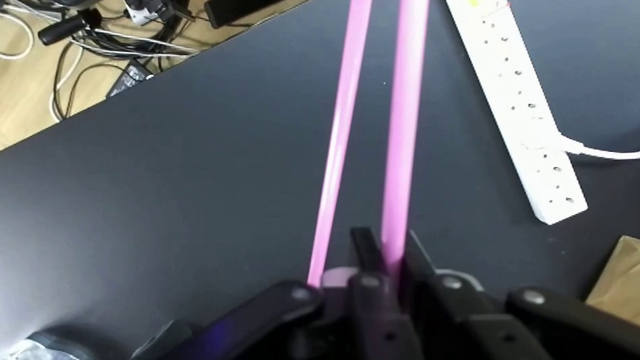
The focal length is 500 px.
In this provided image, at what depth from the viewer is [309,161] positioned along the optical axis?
2.141ft

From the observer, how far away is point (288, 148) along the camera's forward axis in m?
0.650

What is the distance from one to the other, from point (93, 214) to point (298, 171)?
29.0 centimetres

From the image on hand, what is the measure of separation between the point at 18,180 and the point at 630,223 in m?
0.812

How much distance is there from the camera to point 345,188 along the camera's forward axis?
0.658 m

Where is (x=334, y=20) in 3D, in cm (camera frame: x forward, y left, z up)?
(62.3, -1.7, 19.4)

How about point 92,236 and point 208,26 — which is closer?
point 92,236

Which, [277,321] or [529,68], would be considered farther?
[529,68]

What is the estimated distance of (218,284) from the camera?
2.241ft

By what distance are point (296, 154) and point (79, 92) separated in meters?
1.023

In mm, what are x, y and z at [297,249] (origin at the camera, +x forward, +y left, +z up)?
(673, 31, -95)

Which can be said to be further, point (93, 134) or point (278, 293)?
point (93, 134)

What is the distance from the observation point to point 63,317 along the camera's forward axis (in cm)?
69.7

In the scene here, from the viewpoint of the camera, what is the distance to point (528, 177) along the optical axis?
633 mm

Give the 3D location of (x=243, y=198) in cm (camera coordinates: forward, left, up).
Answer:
(66.2, 10.3, -2.6)

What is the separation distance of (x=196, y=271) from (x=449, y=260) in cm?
34.6

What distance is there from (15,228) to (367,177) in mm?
495

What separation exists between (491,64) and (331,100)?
194 mm

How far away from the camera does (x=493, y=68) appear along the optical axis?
0.611m

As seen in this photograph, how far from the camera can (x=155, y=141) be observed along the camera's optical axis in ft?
2.137

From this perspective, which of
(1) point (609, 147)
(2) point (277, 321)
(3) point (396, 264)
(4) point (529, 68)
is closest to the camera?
(2) point (277, 321)

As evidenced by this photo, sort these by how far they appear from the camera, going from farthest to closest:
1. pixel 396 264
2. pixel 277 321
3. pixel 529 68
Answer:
pixel 529 68 > pixel 396 264 > pixel 277 321

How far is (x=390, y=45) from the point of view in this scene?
24.62 inches
